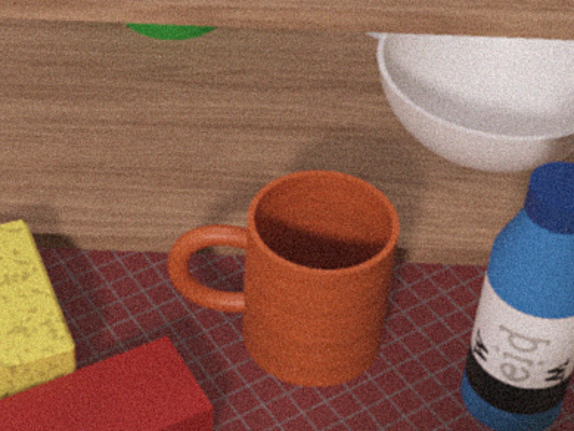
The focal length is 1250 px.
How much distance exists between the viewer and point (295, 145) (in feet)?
2.318

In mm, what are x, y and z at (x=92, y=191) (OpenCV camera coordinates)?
(-105, -13, 669)

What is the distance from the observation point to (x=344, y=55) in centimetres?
77.2

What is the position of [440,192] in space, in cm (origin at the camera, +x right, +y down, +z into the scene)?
(8.3, -1.3, 68.4)

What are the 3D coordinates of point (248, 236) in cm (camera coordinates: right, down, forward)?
(-1.7, 1.0, 56.4)

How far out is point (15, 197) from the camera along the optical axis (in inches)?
26.08

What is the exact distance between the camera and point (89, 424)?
21.17 inches

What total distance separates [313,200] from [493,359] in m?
0.115

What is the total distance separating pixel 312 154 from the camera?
2.301ft

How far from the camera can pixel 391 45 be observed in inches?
28.03

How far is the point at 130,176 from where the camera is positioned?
2.230 ft

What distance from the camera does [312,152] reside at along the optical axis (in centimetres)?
70.2

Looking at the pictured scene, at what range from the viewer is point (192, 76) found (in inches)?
29.48
